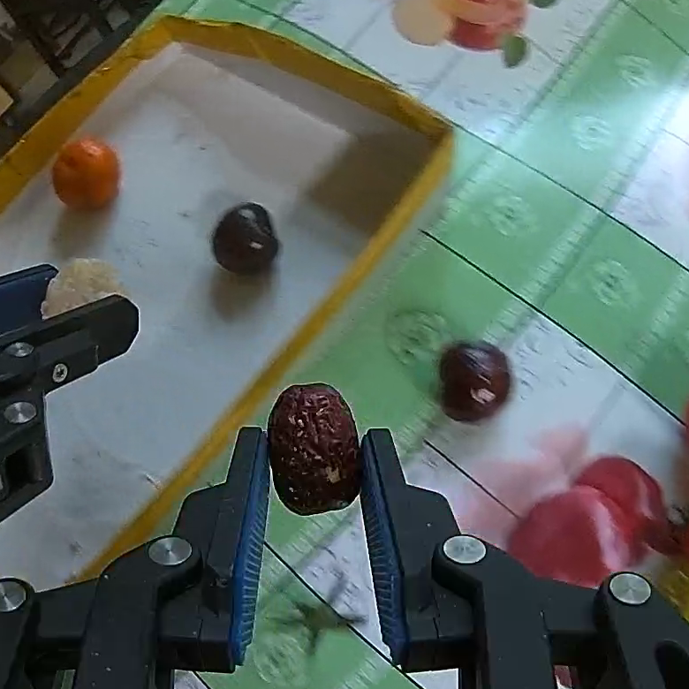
Given a 0.04 m finger opening, is the wrinkled red date at (313, 448) too wide? True or false?
Answer: False
If the slice at (80, 283) stays put, which way does the wrinkled red date at (313, 448) go to reach it, right or left?
Answer: Left
If the slice at (80, 283) is the reference, is the wrinkled red date at (313, 448) closer to the camera or farther away?
Answer: Closer
The slice at (80, 283) won't move. To reach it, does the wrinkled red date at (313, 448) go up or down in the image?
Answer: Up
